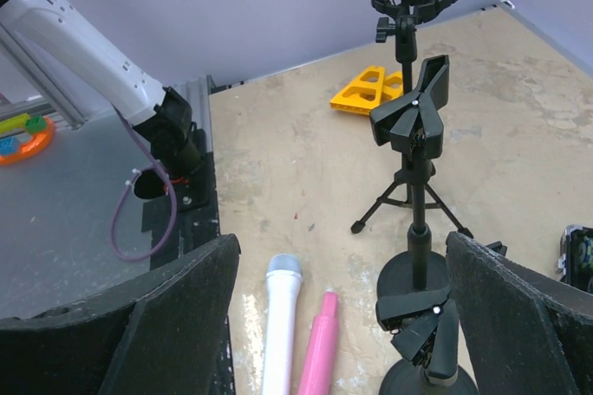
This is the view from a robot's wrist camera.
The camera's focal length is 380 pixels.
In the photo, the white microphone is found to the left of the gripper.
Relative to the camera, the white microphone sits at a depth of 482 mm.
